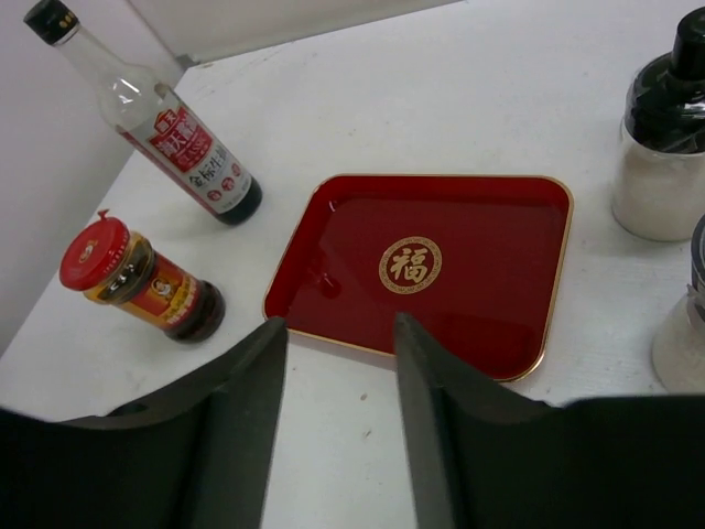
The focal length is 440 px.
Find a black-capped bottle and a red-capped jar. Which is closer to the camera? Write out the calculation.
Black-capped bottle: pixel (138, 105), depth ≈ 36.9 cm
Red-capped jar: pixel (111, 263), depth ≈ 32.8 cm
Compare the depths: 32.8 < 36.9
Closer to the camera: red-capped jar
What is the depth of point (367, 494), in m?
0.293
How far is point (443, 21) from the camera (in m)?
0.522
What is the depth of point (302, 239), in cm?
41.8
